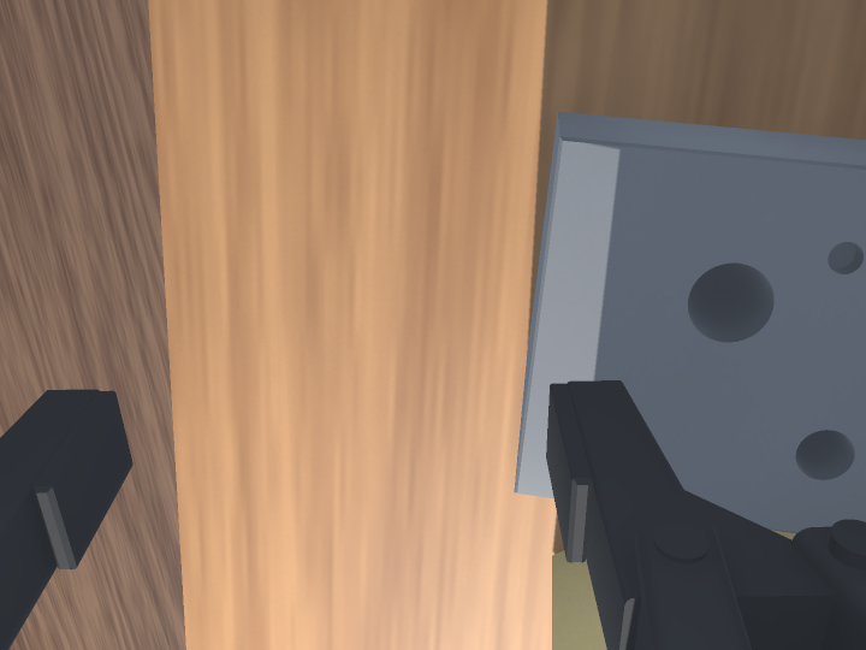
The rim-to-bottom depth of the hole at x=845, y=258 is 0.3 cm.
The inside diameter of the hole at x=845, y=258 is 0.5 cm.
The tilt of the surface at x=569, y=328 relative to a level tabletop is 0°.
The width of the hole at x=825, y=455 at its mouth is 0.9 cm.
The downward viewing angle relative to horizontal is 70°.
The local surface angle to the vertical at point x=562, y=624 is 0°.
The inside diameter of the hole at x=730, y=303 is 1.2 cm.
